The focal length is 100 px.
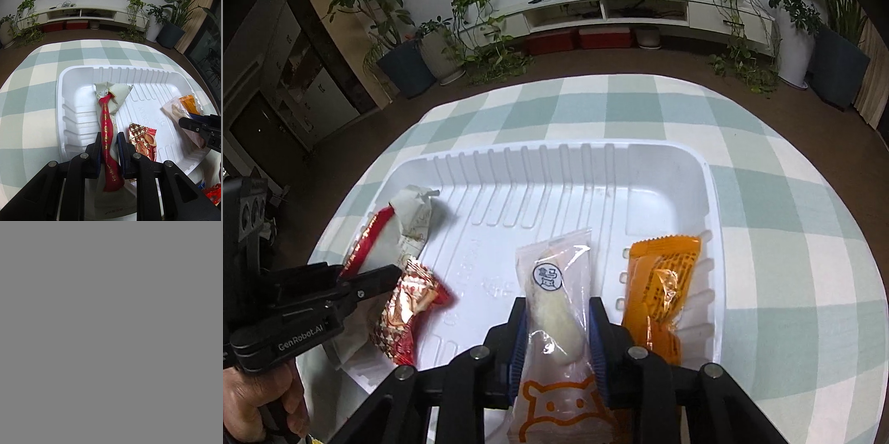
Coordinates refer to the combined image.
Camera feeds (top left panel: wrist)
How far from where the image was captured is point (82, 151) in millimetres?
117

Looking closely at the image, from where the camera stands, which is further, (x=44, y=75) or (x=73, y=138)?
(x=44, y=75)

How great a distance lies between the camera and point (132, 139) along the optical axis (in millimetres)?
123

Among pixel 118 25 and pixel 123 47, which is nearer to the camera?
pixel 123 47

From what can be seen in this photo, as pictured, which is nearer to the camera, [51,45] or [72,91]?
[72,91]

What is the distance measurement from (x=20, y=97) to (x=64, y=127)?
115mm

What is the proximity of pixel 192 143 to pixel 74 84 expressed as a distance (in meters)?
0.25

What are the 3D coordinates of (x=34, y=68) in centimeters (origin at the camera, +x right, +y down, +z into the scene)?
(-15.3, -8.3, 15.9)

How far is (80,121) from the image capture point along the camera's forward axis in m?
0.14

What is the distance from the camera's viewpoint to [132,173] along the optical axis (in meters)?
0.06

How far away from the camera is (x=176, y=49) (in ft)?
5.53

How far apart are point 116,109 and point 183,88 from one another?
0.663 ft

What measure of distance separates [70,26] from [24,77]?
1.63 metres

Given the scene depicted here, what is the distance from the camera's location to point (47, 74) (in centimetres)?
15.9

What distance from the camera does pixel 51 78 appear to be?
0.514ft

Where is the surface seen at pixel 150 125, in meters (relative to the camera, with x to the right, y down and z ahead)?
(0.063, 0.025, 0.157)

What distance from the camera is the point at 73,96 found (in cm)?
14.7
